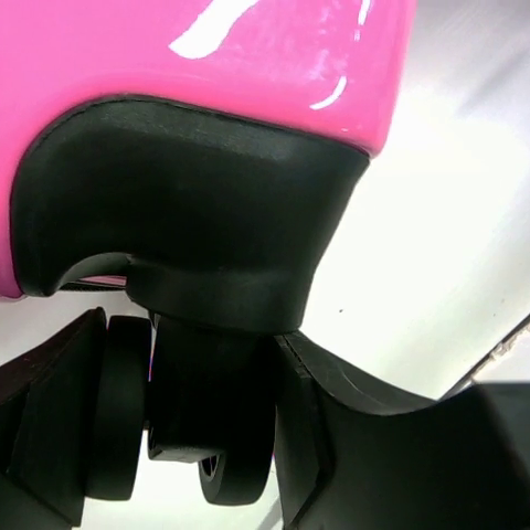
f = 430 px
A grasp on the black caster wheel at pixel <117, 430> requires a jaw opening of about 1.3 centimeters.
